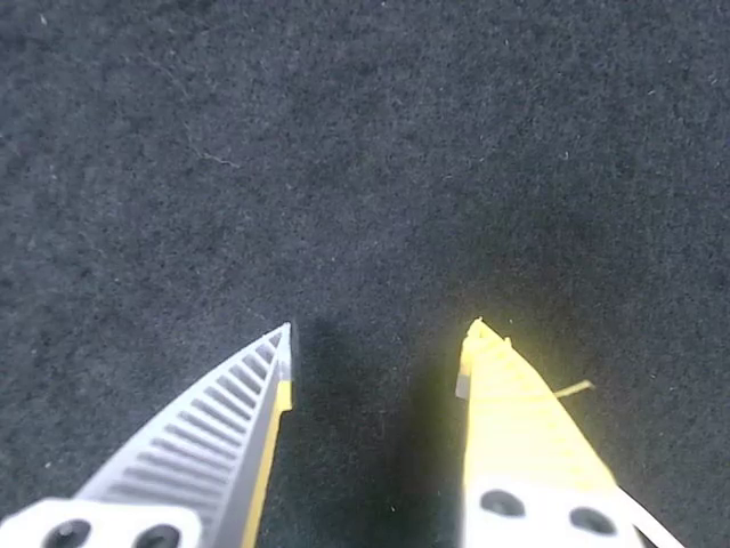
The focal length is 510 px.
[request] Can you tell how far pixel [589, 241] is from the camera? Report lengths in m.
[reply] 0.158 m
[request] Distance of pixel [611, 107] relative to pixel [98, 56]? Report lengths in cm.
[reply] 14.4 cm
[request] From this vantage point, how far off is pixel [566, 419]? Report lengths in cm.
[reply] 9.6 cm
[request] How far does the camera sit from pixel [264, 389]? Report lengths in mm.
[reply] 104 mm
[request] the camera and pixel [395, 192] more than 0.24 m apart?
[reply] Nope
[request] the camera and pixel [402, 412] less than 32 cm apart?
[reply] Yep
